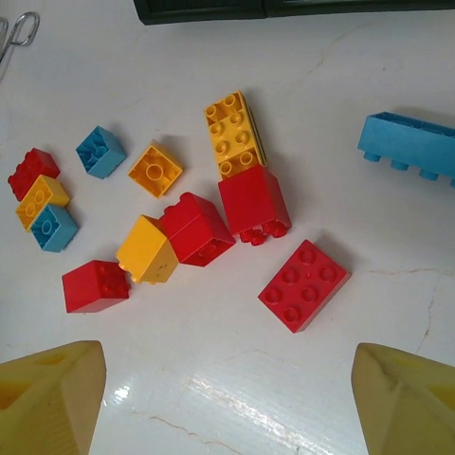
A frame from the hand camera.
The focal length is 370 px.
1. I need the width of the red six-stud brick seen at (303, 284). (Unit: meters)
0.033
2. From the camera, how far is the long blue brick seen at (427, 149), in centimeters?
19.0
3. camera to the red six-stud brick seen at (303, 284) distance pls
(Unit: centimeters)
22.2
